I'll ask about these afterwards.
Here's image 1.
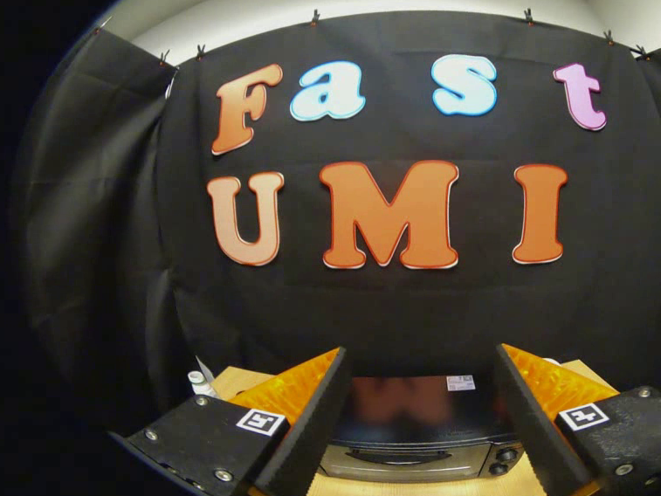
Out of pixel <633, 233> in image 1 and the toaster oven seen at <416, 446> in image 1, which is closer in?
the toaster oven seen at <416, 446> in image 1
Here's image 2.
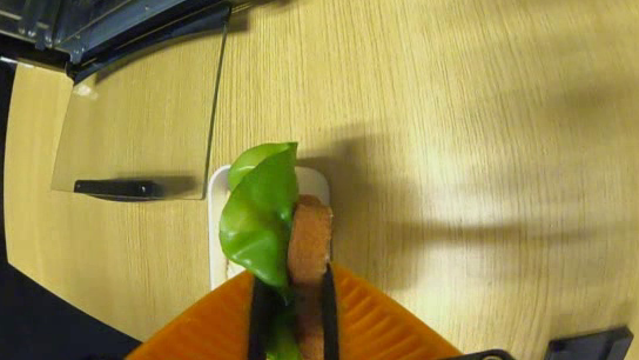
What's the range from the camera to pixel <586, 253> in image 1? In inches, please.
about 21.9 in
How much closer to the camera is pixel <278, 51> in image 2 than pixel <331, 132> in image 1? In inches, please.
17.7 in
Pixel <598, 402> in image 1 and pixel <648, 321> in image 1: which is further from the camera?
pixel <648, 321> in image 1
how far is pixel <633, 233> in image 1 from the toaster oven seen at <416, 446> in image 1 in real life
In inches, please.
about 35.0 in
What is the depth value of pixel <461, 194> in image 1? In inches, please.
about 25.3 in
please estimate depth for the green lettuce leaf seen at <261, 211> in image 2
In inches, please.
about 5.5 in
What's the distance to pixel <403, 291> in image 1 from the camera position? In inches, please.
about 28.6 in
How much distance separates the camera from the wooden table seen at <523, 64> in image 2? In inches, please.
about 8.0 in
